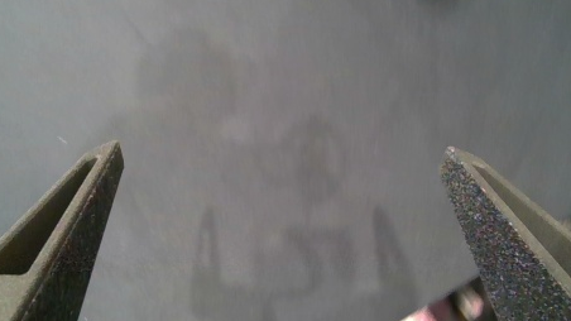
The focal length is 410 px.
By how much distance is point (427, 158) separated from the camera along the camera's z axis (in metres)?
0.267

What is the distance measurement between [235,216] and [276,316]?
0.067 meters

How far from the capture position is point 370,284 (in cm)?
25.5

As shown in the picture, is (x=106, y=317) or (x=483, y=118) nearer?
(x=106, y=317)

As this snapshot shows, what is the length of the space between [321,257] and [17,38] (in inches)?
10.23

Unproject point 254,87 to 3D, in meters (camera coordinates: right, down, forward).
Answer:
(-0.021, -0.048, 0.272)

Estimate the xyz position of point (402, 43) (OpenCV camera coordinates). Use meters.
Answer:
(0.075, -0.076, 0.277)

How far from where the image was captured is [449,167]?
126 mm

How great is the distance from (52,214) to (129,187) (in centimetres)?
18.1

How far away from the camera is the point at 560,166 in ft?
0.878

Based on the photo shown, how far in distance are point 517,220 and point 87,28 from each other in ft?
0.931

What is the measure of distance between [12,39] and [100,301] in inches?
7.65

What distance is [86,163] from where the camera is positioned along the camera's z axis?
0.346 feet

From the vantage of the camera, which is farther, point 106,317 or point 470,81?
point 470,81

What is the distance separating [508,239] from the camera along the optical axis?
0.313 feet

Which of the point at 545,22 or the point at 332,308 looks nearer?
the point at 332,308

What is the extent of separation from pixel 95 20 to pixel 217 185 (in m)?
0.146

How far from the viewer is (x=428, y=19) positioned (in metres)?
0.279

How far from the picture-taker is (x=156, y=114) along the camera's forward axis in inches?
10.59

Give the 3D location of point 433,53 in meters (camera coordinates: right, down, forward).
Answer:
(0.095, -0.069, 0.276)

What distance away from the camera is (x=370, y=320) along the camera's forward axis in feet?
0.829
